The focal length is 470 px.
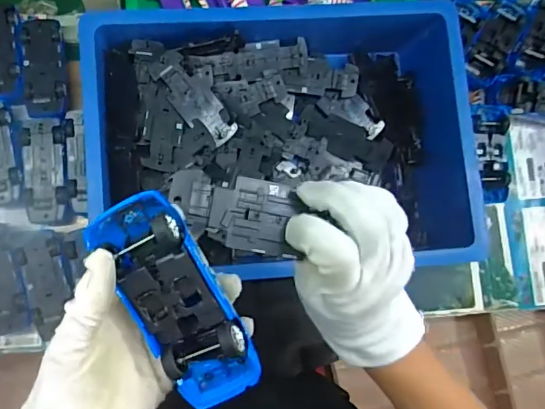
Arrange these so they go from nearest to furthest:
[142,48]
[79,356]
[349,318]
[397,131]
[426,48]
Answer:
[79,356]
[349,318]
[142,48]
[426,48]
[397,131]

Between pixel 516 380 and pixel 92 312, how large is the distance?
986mm

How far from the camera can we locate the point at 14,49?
1.793 feet

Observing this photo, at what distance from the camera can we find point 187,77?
21.68 inches

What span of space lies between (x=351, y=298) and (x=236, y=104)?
0.363 metres

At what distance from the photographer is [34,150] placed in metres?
0.536

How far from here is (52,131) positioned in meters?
0.537

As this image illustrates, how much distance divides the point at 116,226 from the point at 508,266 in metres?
0.612

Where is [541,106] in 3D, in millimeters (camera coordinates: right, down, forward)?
(367, -137, 708)

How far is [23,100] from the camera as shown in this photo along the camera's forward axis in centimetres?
53.9

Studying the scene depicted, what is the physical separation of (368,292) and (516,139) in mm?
535

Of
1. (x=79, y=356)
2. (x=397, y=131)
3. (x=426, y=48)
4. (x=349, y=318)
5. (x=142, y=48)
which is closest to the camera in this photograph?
(x=79, y=356)

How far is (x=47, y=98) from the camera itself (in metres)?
0.541

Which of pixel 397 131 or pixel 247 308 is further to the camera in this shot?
pixel 397 131

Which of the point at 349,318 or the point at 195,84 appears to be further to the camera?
the point at 195,84

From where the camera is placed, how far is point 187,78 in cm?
55.1

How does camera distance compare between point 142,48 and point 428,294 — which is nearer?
point 142,48

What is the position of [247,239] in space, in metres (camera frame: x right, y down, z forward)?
(-0.017, 0.023, 0.307)

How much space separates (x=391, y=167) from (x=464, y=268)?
6.95 inches

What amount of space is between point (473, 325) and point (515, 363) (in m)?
0.142

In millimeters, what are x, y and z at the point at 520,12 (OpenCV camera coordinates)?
(343, -271, 708)

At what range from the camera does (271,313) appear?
54.3 centimetres

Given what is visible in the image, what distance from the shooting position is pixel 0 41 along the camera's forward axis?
0.544m
